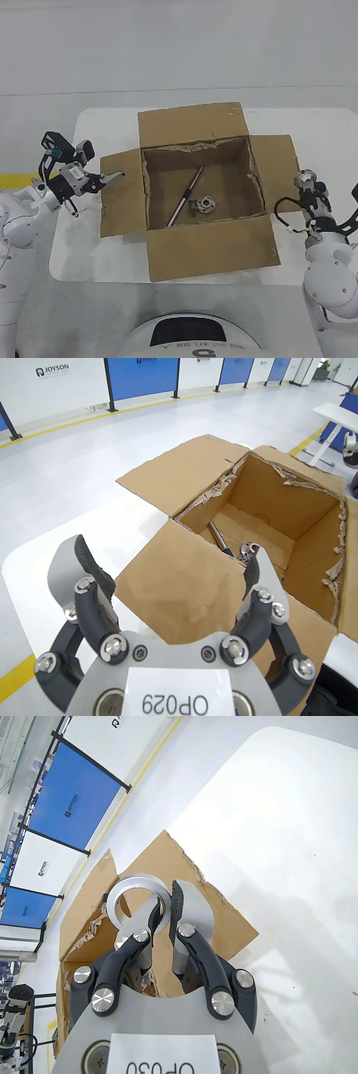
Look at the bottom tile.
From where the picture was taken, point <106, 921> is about 14.4 in away.
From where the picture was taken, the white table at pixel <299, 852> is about 10.3 in away.
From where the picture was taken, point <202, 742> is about 60.8 in away.
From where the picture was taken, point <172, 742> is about 76.5 in away.
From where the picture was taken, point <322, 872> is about 9.3 in away.
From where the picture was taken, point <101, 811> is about 100.9 in away.
